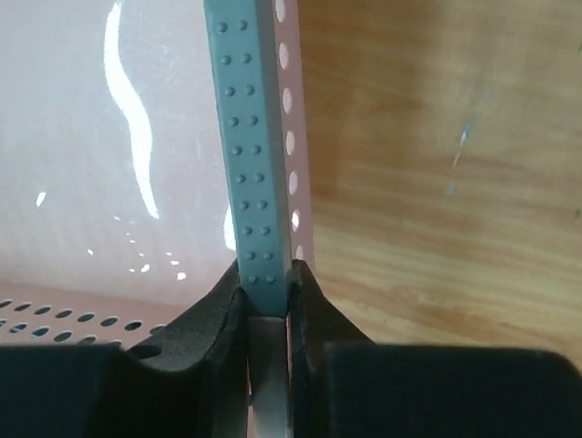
From the camera, how far is the spot at pixel <546, 80>?
(A) 12 centimeters (B) 4 centimeters (C) 7 centimeters (D) 21 centimeters
(D)
From the camera, how far is the spot at pixel <288, 323>?
(A) 6 centimeters (B) 22 centimeters (C) 3 centimeters (D) 11 centimeters
(D)
From the camera, how far is the spot at pixel <144, 285>?
(A) 29 centimeters (B) 58 centimeters
(A)
From the camera, how far is the spot at pixel <170, 106>?
(A) 16 centimeters (B) 25 centimeters
(B)
From the camera, how far is the spot at pixel <496, 286>?
(A) 16 centimeters (B) 26 centimeters (C) 62 centimeters (D) 40 centimeters
(B)
